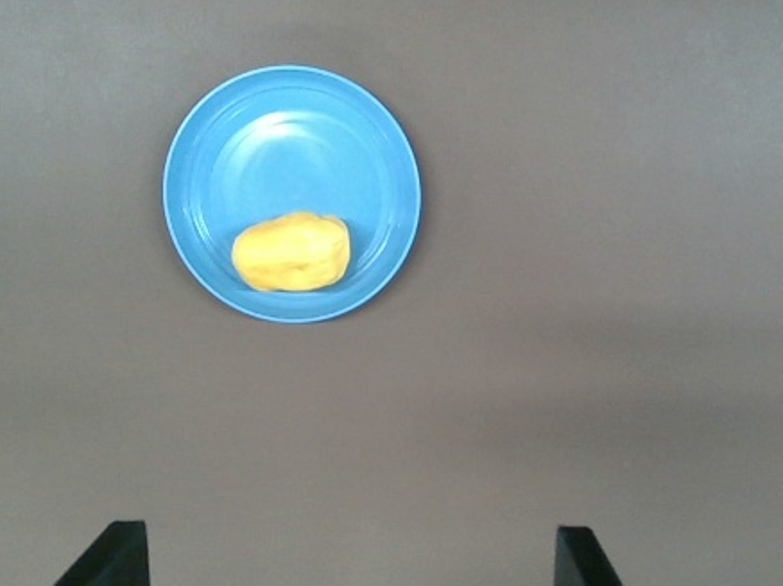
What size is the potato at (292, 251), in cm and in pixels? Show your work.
Real size ≈ 8.9 cm
Edges: (232, 251), (350, 251)
Size in the image = 350 - 232 = 118 px
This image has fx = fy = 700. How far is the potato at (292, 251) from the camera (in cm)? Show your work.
Depth = focal length * real size / size in the image = 700 * 8.9 / 118 = 52.8 cm
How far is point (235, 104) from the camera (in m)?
0.534
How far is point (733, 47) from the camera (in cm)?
55.2
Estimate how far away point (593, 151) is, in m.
0.563
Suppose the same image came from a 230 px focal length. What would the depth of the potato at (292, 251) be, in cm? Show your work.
Depth = focal length * real size / size in the image = 230 * 8.9 / 118 = 17.3 cm
